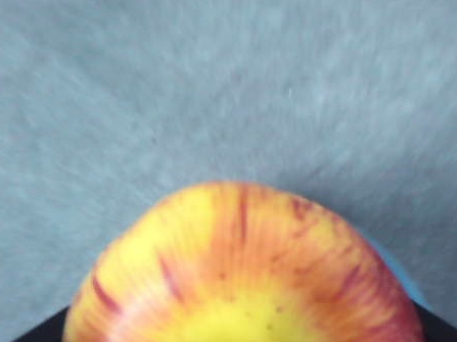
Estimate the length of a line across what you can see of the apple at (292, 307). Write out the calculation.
Actual span ~ 6.2 cm
Opposite edges: (71, 307), (413, 307)
Apparent span = 413 - 71 = 342 px
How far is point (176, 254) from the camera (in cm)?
7.6
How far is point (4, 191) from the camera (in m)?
0.22
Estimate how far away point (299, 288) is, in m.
0.07
